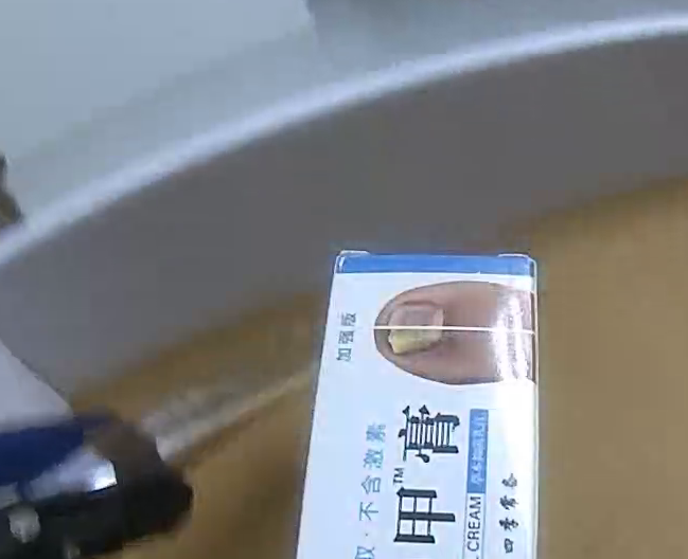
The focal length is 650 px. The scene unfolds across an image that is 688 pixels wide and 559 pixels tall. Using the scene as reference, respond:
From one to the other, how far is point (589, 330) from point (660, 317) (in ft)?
0.113

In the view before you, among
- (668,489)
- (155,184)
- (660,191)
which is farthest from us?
(660,191)

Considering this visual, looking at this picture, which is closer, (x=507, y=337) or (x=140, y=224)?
(x=507, y=337)

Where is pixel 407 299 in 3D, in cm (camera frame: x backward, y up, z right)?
(-12.5, -0.4, 1.2)

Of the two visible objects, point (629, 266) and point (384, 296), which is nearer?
point (384, 296)

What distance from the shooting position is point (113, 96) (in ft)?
4.931

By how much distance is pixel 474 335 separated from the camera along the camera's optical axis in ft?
0.388

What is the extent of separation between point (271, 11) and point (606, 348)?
58.91 inches

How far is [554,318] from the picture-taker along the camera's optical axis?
11.02 inches

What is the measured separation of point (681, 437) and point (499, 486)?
0.160 metres

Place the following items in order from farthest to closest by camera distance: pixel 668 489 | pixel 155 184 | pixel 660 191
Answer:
pixel 660 191, pixel 155 184, pixel 668 489

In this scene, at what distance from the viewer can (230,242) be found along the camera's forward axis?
11.87 inches

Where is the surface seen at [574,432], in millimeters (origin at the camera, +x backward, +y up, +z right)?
(-237, -57, 89)

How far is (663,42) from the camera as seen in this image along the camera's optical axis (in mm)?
274

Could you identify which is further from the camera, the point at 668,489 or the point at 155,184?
the point at 155,184

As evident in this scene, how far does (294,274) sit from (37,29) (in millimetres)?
1358

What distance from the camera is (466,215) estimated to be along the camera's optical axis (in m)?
0.322

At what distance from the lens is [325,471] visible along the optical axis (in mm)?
109

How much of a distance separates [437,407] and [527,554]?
0.098ft

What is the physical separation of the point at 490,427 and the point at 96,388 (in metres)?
0.270

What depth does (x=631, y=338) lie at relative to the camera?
0.263m

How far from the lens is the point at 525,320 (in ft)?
0.391

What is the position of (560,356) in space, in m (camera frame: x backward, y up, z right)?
(-0.265, -0.030, 0.091)
